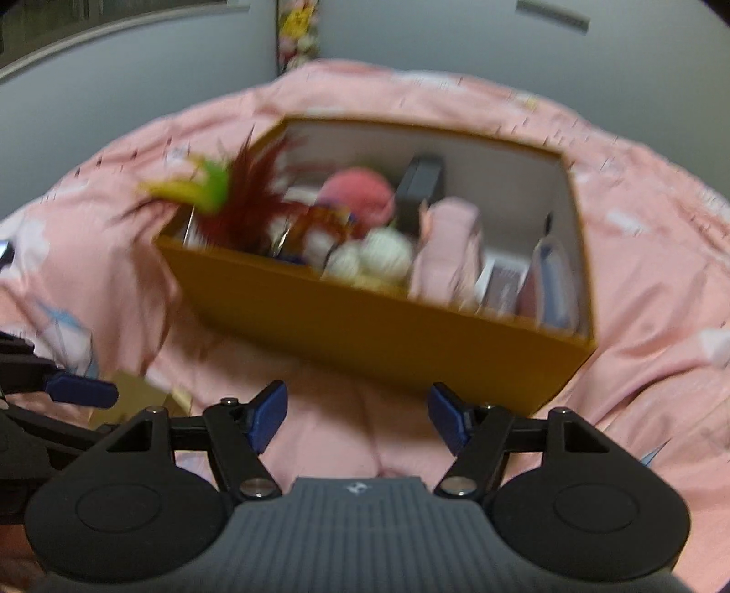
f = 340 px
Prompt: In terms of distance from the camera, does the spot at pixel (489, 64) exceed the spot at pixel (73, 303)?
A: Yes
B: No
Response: A

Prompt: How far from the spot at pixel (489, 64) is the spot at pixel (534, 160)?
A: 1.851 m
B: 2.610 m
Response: A

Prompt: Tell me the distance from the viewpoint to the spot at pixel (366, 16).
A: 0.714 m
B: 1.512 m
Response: B

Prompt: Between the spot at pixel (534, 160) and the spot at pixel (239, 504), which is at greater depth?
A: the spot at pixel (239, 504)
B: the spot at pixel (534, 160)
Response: B

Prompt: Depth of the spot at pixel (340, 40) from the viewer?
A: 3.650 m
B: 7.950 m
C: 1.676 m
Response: C

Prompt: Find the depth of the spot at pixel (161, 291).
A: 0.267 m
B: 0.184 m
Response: A

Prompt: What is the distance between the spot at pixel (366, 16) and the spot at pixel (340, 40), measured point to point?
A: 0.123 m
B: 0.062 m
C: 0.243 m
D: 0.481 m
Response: C

